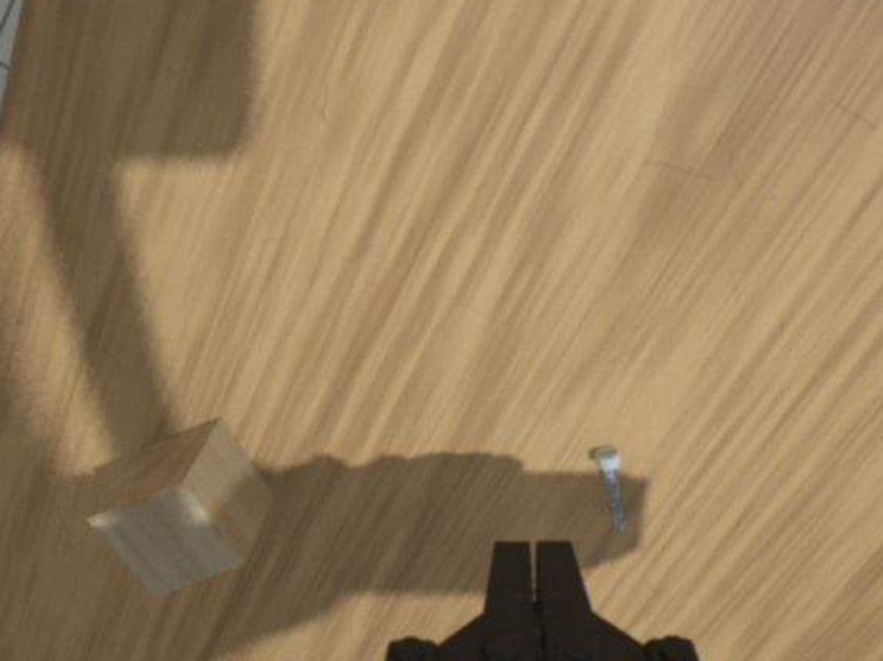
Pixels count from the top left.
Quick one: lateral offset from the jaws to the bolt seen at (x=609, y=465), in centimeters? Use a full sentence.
The left-right offset of the bolt seen at (x=609, y=465) with respect to the end effector is 2.0 cm right.
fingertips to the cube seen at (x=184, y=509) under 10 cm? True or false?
True
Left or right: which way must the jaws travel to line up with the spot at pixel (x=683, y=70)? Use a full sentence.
Aligning the TCP with the spot at pixel (x=683, y=70) requires a shift to the right.
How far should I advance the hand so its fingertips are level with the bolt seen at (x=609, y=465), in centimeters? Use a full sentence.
Measured along the approach axis, the fingertips are short of the bolt seen at (x=609, y=465) by 3.2 cm.
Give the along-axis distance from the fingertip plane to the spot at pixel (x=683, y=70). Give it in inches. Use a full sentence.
Measured along the approach axis, the fingertips are short of the spot at pixel (x=683, y=70) by 1.3 in.
